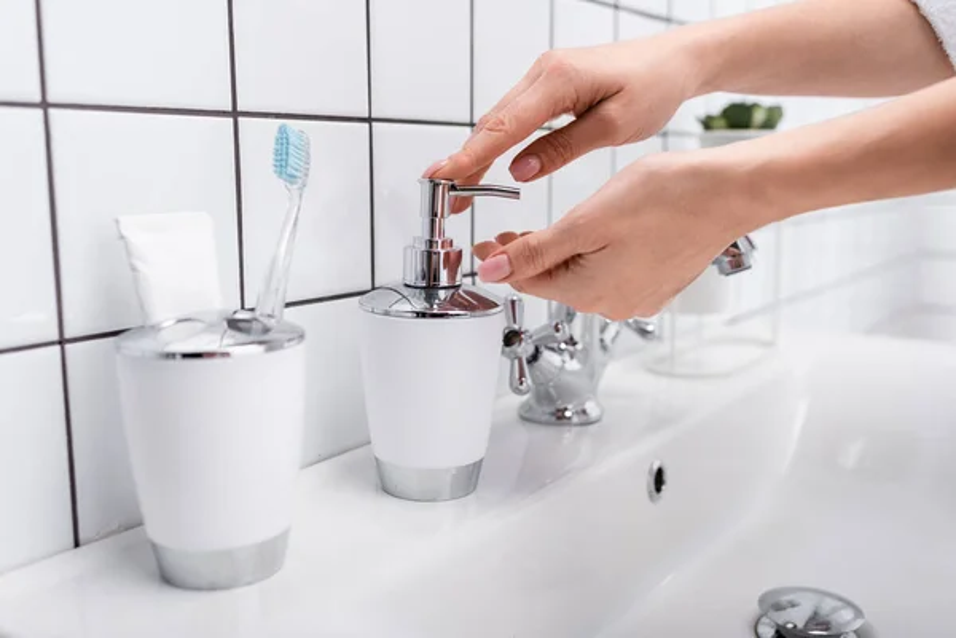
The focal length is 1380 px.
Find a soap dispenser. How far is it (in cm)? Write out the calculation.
Location: (432, 361)
Endpoints: (423, 498), (442, 182)
Size in the image = √((442 - 423)² + (498 - 182)²) = 317 px
Real size ≈ 17.2 cm
Distance from the camera = focal length × real size / size in the image = 1380 × 17.2 / 317 = 74.9 cm
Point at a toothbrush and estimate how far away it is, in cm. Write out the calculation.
Location: (295, 189)
Endpoints: (271, 324), (297, 129)
Size in the image = √((297 - 271)² + (324 - 129)²) = 197 px
Real size ≈ 9.8 cm
Distance from the camera = focal length × real size / size in the image = 1380 × 9.8 / 197 = 68.6 cm
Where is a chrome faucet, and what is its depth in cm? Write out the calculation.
Location: (579, 351)
Endpoints: (512, 389), (754, 246)
Size in the image = √((754 - 512)² + (389 - 246)²) = 281 px
Real size ≈ 19.4 cm
Distance from the camera = focal length × real size / size in the image = 1380 × 19.4 / 281 = 95.3 cm
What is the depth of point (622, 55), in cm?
82.7
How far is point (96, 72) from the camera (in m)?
0.687
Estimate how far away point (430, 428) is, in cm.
74.9
